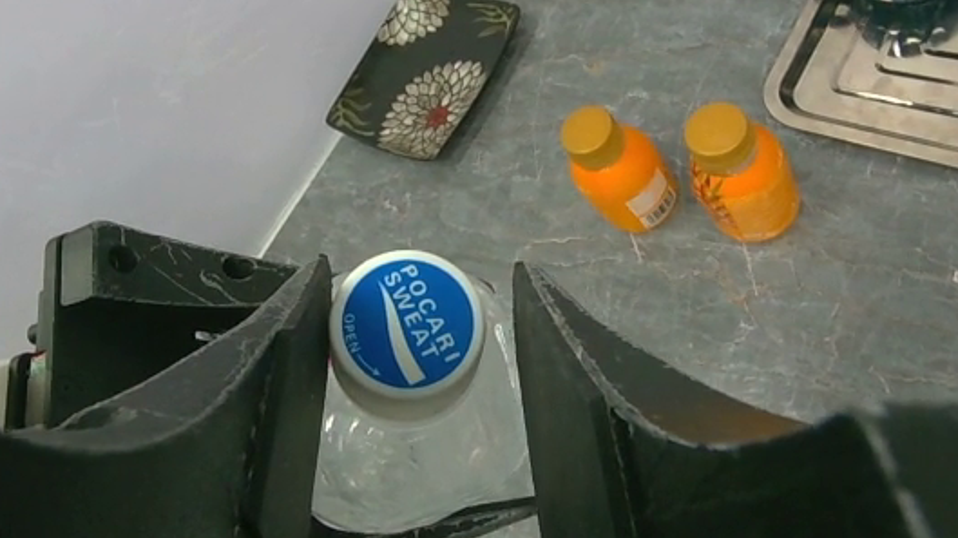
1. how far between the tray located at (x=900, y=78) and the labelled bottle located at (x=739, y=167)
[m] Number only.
0.171
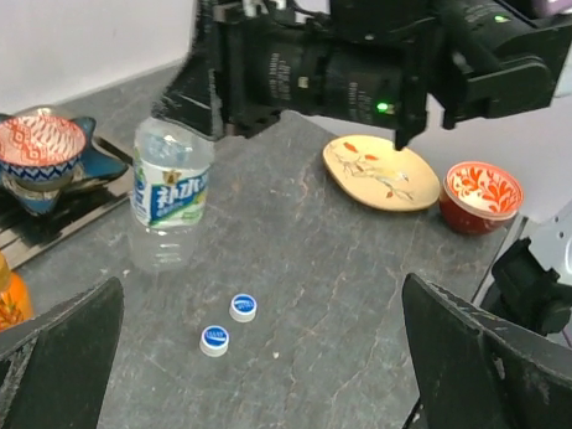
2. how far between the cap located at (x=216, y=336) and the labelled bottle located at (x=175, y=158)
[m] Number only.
0.209
